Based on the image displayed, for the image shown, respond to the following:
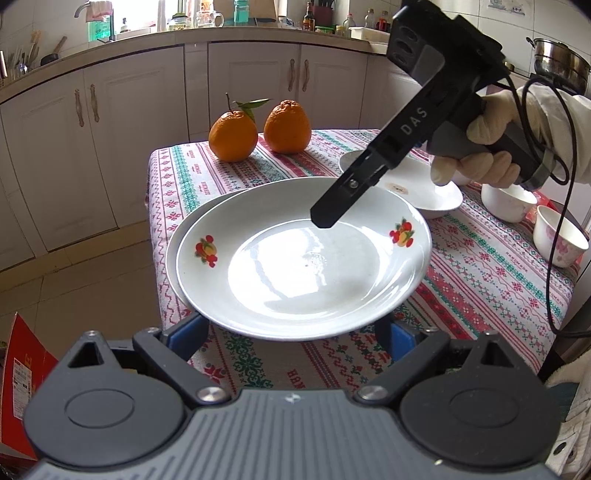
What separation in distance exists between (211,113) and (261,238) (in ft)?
3.002

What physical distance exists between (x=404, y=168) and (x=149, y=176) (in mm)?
413

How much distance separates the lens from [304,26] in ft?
3.822

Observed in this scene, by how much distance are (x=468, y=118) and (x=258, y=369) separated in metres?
0.232

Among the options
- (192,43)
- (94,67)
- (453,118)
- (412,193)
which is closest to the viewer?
(453,118)

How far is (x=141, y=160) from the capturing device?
892mm

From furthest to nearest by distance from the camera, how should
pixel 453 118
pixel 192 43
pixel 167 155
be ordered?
pixel 192 43
pixel 167 155
pixel 453 118

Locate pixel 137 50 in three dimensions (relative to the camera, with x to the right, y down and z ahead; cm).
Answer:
(-50.9, -64.9, 61.9)

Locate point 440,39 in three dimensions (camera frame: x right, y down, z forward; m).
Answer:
(0.098, -0.140, 0.124)

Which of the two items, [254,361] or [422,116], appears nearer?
[422,116]

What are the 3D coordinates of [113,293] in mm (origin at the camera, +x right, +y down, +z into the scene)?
(-682, 170, 877)

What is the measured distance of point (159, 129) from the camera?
85.9cm

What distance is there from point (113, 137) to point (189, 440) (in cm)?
105.8

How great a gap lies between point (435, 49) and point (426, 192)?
27.2cm

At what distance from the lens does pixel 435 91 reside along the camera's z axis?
0.124m

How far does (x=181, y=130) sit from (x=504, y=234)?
3.372 ft

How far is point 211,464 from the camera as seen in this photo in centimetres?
3.8

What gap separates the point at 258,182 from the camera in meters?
0.360

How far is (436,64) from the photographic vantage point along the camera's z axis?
14.7 cm

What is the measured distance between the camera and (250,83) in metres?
0.917

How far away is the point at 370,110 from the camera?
118.7 cm

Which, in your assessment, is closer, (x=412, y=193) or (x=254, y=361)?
(x=254, y=361)

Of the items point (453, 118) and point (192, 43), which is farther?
point (192, 43)
